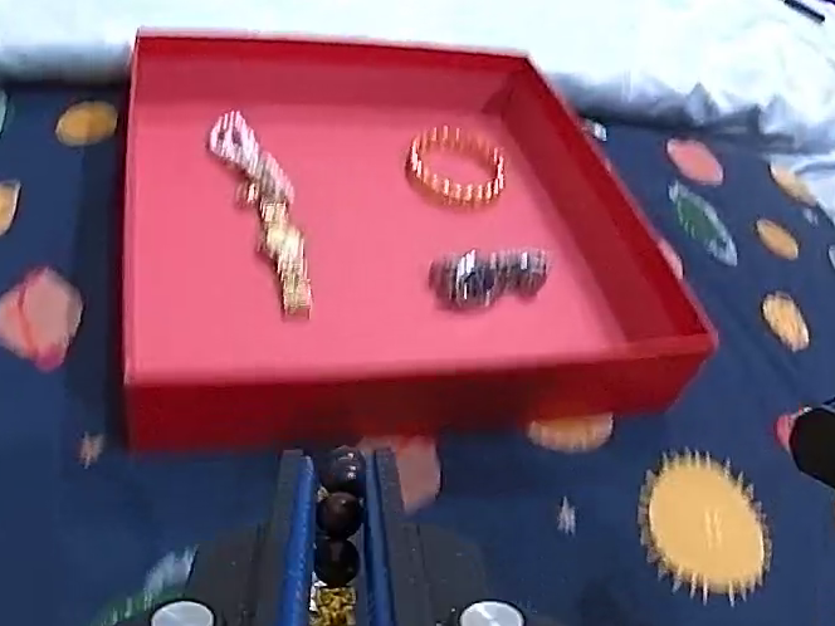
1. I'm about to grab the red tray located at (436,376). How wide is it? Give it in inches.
10.1 inches
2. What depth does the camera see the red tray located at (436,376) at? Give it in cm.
27.4 centimeters
